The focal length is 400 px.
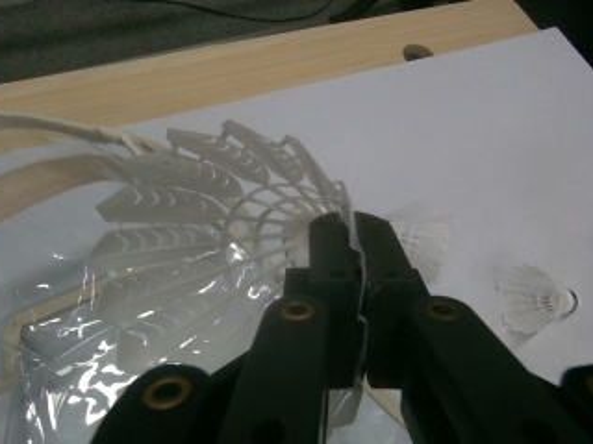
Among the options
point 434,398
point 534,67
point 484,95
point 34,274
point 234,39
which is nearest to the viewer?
point 434,398

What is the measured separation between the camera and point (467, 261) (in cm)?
41.0

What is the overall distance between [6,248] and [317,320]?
1.178ft

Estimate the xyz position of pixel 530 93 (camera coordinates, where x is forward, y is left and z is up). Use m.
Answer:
(0.534, -0.319, 0.175)

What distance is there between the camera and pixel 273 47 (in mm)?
507

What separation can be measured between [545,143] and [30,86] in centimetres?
60.0

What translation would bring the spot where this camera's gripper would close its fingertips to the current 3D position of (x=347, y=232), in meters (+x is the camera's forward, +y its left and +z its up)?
(-0.005, -0.001, 0.005)

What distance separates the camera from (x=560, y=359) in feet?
1.26

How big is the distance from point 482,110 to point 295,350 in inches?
20.79

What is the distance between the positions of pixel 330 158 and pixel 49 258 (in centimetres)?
27.7

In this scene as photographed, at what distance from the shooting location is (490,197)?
1.477 feet

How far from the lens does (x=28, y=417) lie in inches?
11.44

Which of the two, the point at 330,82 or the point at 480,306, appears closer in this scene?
the point at 480,306

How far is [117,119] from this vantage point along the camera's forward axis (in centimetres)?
42.0

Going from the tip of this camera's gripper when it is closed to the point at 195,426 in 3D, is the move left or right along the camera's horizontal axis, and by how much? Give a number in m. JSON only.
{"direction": "left", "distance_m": 0.026}

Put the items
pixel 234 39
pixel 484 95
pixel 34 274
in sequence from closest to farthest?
pixel 34 274
pixel 484 95
pixel 234 39

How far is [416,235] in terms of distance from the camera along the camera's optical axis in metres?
0.36

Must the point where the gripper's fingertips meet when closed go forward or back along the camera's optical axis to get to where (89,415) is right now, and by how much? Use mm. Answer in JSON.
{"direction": "forward", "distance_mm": 186}

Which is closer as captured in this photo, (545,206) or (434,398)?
(434,398)

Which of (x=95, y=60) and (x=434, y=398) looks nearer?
(x=434, y=398)

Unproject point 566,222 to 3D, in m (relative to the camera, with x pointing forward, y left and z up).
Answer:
(0.455, -0.313, -0.001)

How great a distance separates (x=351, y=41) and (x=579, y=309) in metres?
0.42

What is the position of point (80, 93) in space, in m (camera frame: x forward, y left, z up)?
(0.428, 0.227, 0.136)

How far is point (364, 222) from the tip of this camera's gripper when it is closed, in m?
0.01

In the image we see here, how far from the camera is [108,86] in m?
0.44

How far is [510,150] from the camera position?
1.592 ft

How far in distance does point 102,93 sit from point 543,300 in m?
0.51
